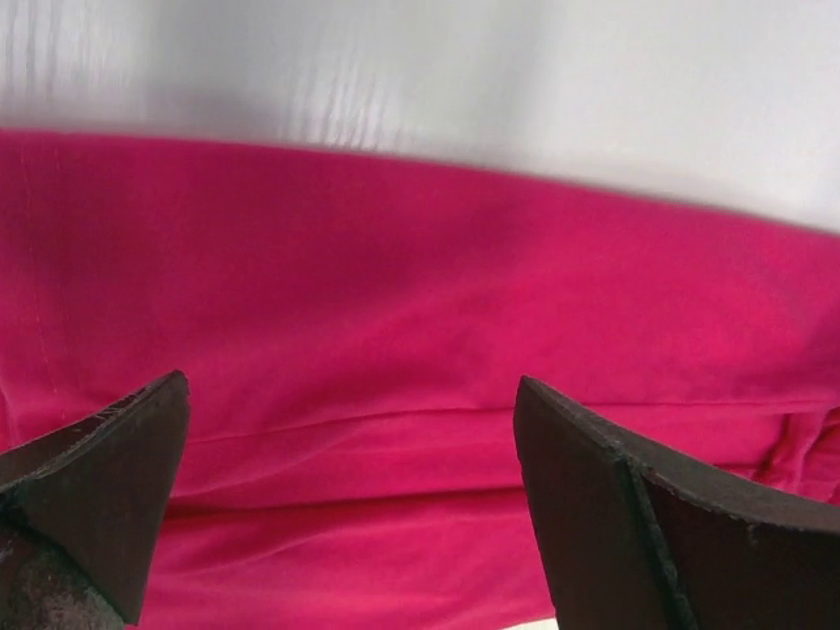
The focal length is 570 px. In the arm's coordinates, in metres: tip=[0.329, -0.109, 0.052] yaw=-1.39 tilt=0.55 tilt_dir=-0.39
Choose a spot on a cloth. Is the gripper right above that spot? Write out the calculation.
Cloth: at (353, 288)
Spot straight below the gripper: (309, 322)
Gap right in the image ≈ 0.015 m
Gap up in the image ≈ 0.010 m
Image right, in the arm's axes = (cos(yaw), sin(yaw)) = (cos(-1.39), sin(-1.39)) = (0.180, -0.984)
Image up, in the arm's axes = (-sin(yaw), cos(yaw)) = (0.984, 0.180)
Move = gap right × image right + gap up × image up = 0.015 × (0.180, -0.984) + 0.010 × (0.984, 0.180) = (0.013, -0.013) m
Goal = tip + move = (0.329, -0.109) + (0.013, -0.013) = (0.342, -0.122) m
Length of the move = √(0.013² + (-0.013)²) = 0.018 m
Lined up (within 0.02 m)? 0.018 < 0.02, so yes
